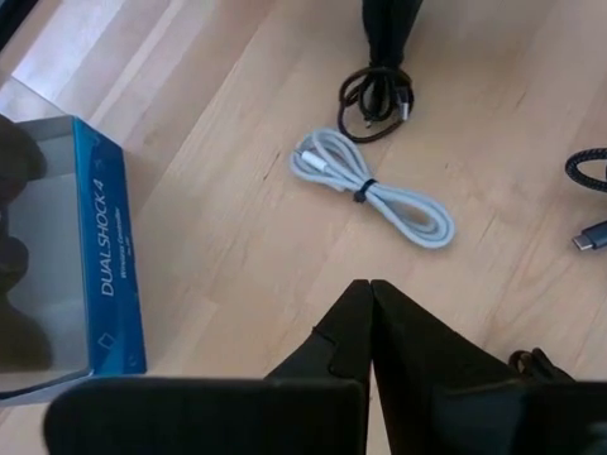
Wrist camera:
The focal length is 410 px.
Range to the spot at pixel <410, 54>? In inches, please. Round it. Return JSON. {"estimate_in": 11}
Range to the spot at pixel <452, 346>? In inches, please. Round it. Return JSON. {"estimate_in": 3}
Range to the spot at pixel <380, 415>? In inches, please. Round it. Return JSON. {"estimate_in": 9}
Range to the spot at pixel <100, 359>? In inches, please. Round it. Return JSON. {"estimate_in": 9}
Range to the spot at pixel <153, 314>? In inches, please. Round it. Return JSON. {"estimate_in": 11}
